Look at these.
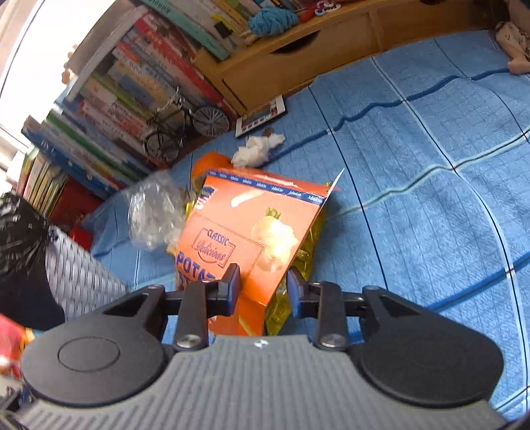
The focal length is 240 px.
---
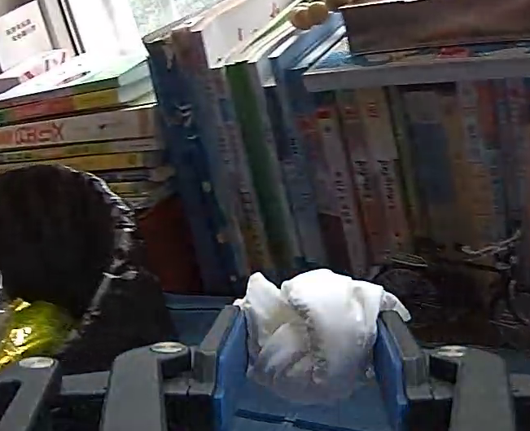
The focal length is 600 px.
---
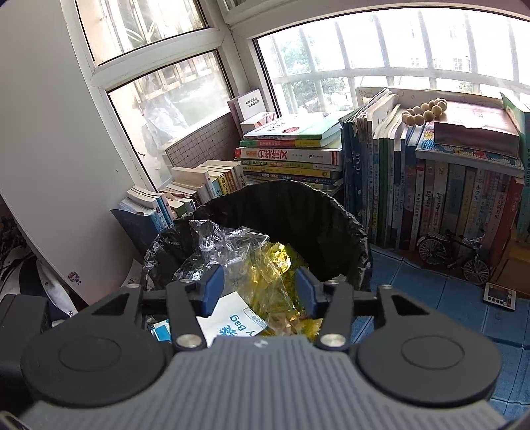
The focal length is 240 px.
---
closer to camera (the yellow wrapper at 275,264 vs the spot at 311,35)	yellow wrapper at 275,264
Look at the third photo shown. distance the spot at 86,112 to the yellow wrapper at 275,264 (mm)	525
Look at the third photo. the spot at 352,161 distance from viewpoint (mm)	421
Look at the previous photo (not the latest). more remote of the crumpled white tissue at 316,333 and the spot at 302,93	spot at 302,93
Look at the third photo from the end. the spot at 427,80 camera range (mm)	226
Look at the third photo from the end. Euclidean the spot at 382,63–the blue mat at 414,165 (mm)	181
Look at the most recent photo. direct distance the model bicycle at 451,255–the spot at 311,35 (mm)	686
